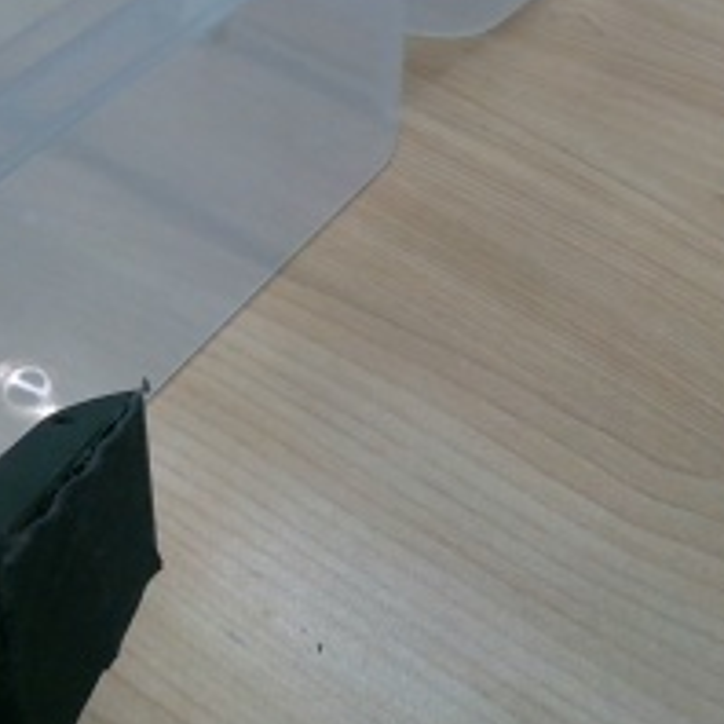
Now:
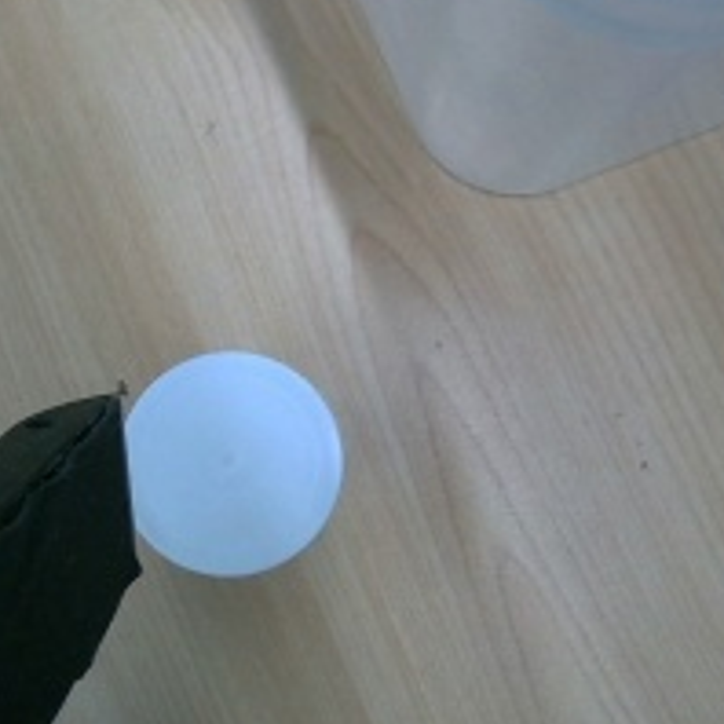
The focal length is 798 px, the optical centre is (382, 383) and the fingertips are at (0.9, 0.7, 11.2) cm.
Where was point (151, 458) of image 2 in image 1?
out of view
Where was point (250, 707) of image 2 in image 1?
out of view
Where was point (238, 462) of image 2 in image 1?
out of view
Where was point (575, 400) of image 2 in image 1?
[209, 620]
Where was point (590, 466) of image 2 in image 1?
[259, 680]
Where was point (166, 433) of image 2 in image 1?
out of view
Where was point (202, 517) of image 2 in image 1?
out of view
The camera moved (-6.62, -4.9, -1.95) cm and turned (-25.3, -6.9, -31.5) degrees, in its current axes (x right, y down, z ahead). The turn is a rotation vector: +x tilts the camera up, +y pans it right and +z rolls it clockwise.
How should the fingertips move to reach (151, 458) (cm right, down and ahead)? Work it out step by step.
Match in image 1: out of view, so can't triangulate
Estimated depth ≈ 13.9 cm
Right of the camera = (x - centre x) * depth / focal length = (151 - 382) * 13.9 / 798 = -4.0 cm
Down from the camera = (y - centre y) * depth / focal length = (458 - 383) * 13.9 / 798 = 1.3 cm
Offset = (right, down, depth) - fingertips = (-4.0, 1.3, 13.9) - (0.9, 0.7, 11.2) = (-4.9, 0.6, 2.7) cm
Is that point where the fingertips would close? no
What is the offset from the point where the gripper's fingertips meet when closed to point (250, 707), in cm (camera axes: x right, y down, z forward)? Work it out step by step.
Match in image 1: out of view, so can't triangulate
Estimated depth ≈ 18.9 cm
Right of the camera = (x - centre x) * depth / focal length = (250 - 382) * 18.9 / 798 = -3.1 cm
Down from the camera = (y - centre y) * depth / focal length = (707 - 383) * 18.9 / 798 = 7.7 cm
Offset = (right, down, depth) - fingertips = (-3.1, 7.7, 18.9) - (0.9, 0.7, 11.2) = (-4.0, 7.0, 7.7) cm
Is that point where the fingertips would close? no
